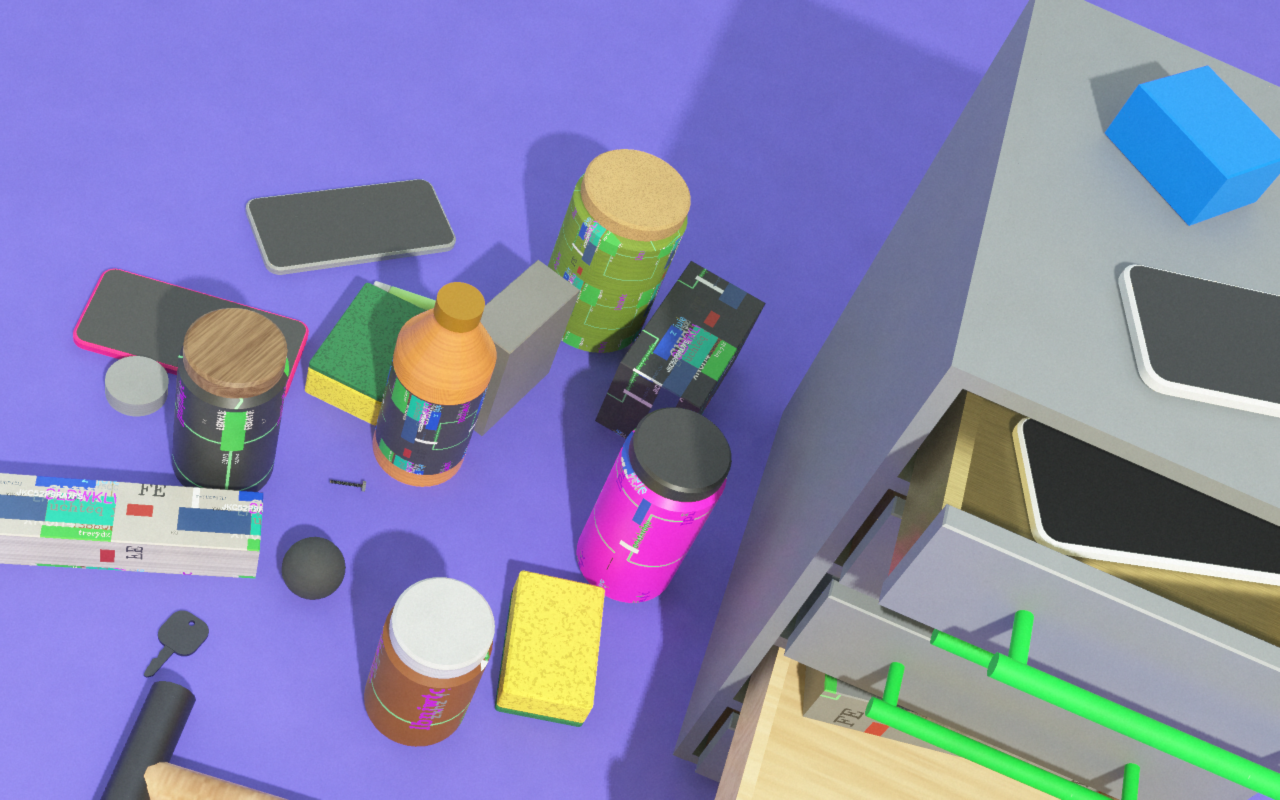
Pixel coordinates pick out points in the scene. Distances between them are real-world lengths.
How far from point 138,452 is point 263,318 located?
0.490ft

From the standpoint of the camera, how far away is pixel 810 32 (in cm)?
147.2

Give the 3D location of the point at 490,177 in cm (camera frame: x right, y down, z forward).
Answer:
(-12.1, -18.1, 124.0)

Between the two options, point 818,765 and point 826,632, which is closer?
point 826,632

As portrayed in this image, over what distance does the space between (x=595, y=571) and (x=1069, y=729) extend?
33.8cm

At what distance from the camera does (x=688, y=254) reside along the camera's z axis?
1.25 metres

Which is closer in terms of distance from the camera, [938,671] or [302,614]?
[938,671]

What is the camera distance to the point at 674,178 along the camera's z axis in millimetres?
1088

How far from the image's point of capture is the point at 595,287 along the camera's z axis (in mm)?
1098

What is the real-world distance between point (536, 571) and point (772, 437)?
230 mm

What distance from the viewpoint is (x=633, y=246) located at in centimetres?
106.3

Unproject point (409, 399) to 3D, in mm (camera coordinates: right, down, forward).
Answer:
(-148, 0, 978)

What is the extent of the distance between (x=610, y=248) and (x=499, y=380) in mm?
122

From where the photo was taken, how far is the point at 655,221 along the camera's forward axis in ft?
3.47

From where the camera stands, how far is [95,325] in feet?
3.42

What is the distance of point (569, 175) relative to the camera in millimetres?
1267
